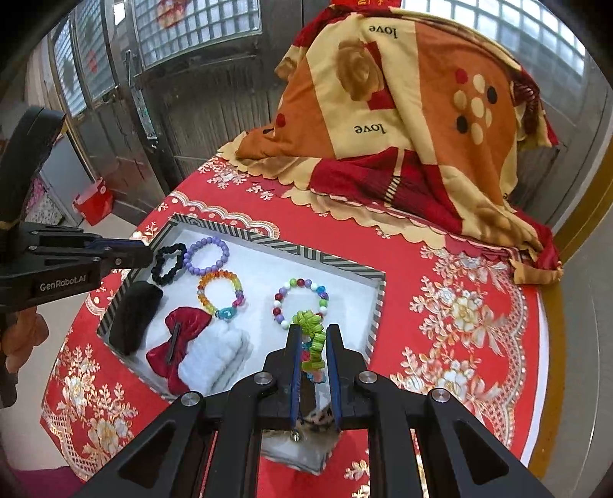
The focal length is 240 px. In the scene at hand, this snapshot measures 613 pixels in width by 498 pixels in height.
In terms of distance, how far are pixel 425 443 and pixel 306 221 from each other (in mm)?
336

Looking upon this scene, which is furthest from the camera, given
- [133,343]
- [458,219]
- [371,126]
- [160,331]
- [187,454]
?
[371,126]

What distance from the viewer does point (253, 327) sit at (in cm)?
26.6

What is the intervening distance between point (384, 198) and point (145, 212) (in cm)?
190.3

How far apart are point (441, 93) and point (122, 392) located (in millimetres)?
698

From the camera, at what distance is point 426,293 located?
291 mm

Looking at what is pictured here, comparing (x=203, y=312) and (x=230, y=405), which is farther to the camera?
(x=203, y=312)

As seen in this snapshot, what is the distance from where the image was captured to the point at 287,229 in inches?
13.83

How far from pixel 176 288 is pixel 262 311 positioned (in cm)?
13.5

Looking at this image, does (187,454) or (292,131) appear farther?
(292,131)

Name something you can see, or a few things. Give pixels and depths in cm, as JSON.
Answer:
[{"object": "black clip", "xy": [134, 318], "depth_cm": 23.8}, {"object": "red bow clip", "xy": [177, 344], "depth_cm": 23.7}]

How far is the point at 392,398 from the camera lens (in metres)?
0.06

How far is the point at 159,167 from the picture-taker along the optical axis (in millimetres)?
979

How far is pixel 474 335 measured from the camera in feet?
0.83

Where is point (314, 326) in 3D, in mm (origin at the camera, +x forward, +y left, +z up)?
(132, -3, -31)

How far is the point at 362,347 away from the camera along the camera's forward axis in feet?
0.81

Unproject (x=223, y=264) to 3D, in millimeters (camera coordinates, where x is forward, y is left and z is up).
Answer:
(313, 119, 11)

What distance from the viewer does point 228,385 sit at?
225 mm
